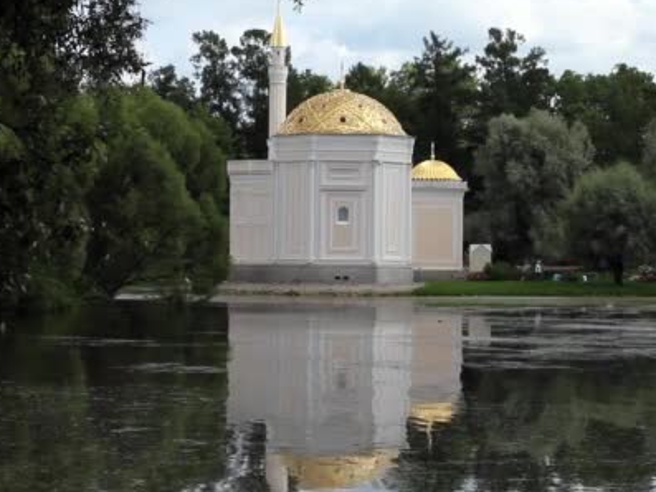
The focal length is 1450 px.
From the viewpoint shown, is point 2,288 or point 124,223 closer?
point 2,288

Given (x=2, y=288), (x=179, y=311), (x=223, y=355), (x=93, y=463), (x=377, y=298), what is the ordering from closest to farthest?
1. (x=2, y=288)
2. (x=93, y=463)
3. (x=223, y=355)
4. (x=179, y=311)
5. (x=377, y=298)

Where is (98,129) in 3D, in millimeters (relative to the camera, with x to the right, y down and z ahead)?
(-1831, -929, 11615)

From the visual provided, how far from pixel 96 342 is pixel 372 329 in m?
9.32

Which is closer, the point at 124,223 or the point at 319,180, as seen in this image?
the point at 124,223

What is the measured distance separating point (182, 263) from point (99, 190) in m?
4.30

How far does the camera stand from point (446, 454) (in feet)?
46.0

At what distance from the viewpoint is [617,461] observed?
1368 centimetres

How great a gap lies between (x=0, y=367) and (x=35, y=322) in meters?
15.1

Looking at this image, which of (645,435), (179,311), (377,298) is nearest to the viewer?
(645,435)

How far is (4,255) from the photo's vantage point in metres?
11.5

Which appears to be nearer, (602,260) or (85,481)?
(85,481)

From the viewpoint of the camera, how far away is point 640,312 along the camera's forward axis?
164 feet

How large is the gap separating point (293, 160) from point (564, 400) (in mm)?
54953

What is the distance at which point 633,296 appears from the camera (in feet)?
216

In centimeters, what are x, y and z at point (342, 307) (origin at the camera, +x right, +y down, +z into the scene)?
(55, 229, 5348)

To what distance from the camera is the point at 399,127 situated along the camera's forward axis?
7442 cm

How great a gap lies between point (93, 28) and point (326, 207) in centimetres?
6112

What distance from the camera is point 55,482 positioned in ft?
40.2

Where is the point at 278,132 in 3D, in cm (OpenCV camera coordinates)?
(-255, -582, 7461)

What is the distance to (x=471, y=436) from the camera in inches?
605

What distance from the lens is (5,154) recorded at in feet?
38.6

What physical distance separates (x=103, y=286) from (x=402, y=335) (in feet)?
68.1
